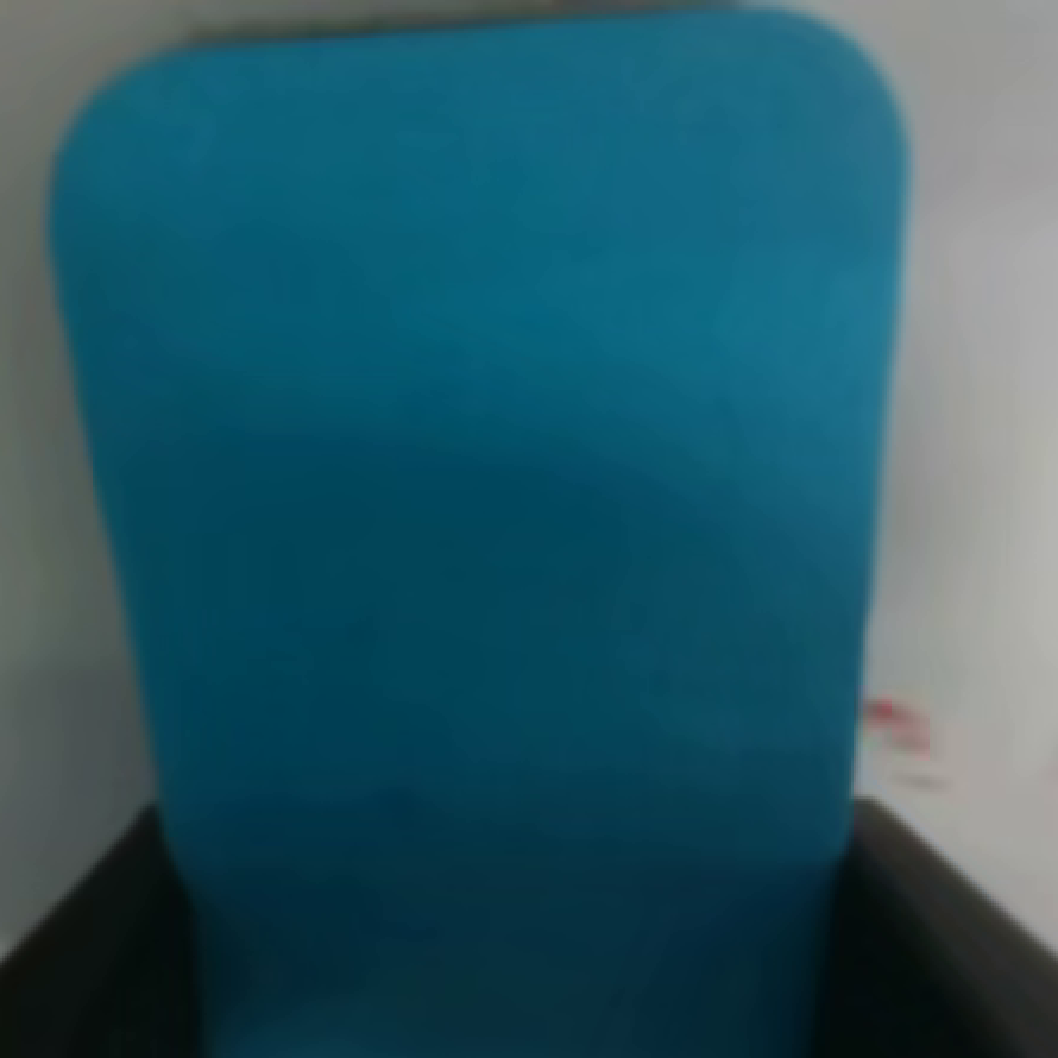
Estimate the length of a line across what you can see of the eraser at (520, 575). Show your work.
True size ≈ 4.9 cm
Edges: (120, 575), (871, 575)
Apparent size = 871 - 120 = 751 px
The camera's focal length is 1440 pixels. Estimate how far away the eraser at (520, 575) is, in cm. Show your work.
Distance = focal length · true size / apparent size = 1440 · 4.9 / 751 = 9.4 cm
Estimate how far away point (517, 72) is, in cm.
8.3
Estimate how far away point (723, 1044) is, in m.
0.107
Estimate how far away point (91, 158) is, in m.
0.085
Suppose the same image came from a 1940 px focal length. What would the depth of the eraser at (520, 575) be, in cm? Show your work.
Distance = focal length · true size / apparent size = 1940 · 4.9 / 751 = 12.7 cm
